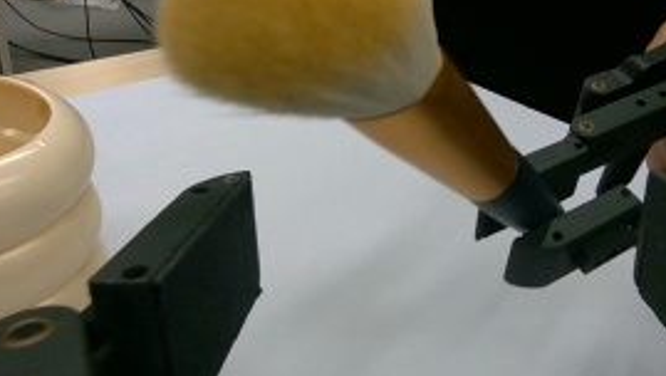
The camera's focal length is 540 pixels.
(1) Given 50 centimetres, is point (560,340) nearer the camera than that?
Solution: yes
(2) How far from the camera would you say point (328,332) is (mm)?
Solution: Looks like 282 millimetres.
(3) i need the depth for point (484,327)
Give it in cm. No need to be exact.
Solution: The depth is 30 centimetres.
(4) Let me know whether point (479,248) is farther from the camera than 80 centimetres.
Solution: no
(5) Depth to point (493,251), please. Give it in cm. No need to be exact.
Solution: Looks like 36 centimetres.
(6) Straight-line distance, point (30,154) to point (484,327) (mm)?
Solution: Best guess: 231 millimetres.
